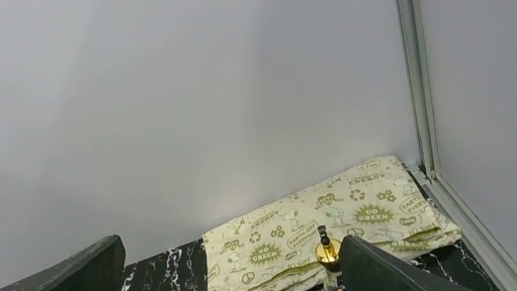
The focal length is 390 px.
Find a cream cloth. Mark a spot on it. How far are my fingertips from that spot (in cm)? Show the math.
Where the fingertips would meet: pixel (227, 244), depth ~ 14.9 cm
Cream cloth: pixel (262, 263), depth ~ 80.5 cm
Forward = object depth - fingertip depth = 80.5 - 14.9 = 65.6 cm
Right of the fingertips ~ 6.4 cm
Down from the fingertips ~ 12.5 cm
Straight-line distance = sqrt(forward**2 + right**2 + down**2) = sqrt(65.6**2 + 6.4**2 + 12.5**2) = 67.1 cm
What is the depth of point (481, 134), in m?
0.61
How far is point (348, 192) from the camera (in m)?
0.80
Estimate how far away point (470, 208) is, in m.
0.76
